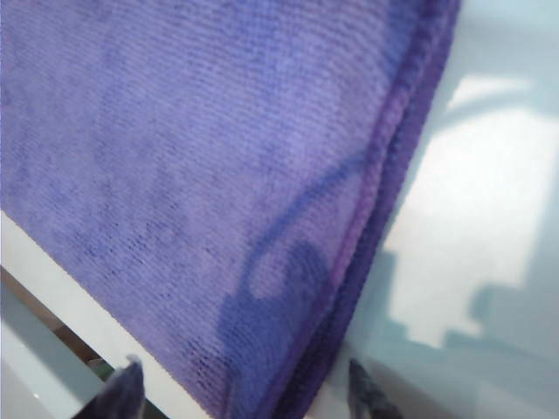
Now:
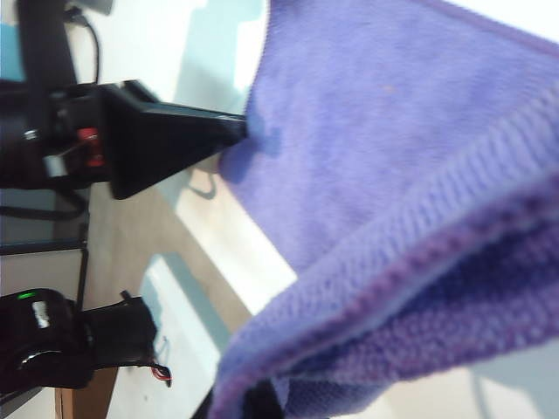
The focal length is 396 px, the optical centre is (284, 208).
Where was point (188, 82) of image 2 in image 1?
out of view
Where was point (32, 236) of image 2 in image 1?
out of view
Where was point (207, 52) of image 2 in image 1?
out of view
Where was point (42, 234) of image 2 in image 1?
out of view
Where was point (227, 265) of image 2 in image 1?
out of view
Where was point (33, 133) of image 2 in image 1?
out of view
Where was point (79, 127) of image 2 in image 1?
out of view
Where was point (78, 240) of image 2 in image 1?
out of view
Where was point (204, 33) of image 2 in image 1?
out of view
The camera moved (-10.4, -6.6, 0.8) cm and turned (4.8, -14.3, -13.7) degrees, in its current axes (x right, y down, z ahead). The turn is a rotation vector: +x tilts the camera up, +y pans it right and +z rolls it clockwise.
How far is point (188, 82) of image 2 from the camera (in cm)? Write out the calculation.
Match in image 1: out of view, so can't triangulate
Depth by eye ≈ 34.4 cm
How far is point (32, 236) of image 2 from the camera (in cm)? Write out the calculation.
Match in image 1: out of view, so can't triangulate
Depth by eye ≈ 349.8 cm
